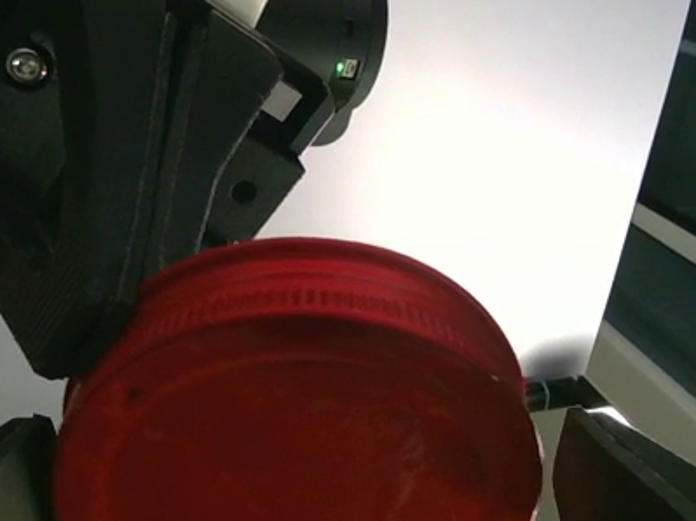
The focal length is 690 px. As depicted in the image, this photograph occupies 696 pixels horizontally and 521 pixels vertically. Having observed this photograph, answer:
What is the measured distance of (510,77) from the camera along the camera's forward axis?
2.447ft

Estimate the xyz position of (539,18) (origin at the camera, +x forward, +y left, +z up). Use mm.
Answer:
(722, -204, 259)

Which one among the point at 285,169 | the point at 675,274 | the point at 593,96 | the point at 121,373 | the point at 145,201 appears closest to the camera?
the point at 121,373

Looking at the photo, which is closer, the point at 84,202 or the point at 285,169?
the point at 84,202

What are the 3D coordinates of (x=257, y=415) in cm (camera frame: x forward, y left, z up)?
(8.0, 1.1, -1.8)

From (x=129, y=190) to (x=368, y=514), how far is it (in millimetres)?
53

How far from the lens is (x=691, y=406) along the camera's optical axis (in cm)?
110.6

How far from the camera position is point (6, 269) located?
0.10 m

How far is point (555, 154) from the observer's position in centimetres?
81.8

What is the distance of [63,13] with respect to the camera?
0.11 metres

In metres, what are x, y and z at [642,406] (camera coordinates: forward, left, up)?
(1.152, -0.475, -0.234)

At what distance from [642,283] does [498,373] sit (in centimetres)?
150.4

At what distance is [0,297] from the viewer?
0.10 meters

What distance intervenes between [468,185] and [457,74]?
5.39 inches

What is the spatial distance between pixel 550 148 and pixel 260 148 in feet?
2.28

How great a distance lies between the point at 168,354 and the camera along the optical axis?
0.246ft

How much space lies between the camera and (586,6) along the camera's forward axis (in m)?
0.73

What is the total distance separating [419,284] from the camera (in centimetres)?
8.5

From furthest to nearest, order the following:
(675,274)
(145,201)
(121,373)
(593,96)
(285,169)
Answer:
(675,274) > (593,96) > (285,169) > (145,201) > (121,373)

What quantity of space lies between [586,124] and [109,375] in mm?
816

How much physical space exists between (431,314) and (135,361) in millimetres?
34

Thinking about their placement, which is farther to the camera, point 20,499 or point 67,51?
point 67,51
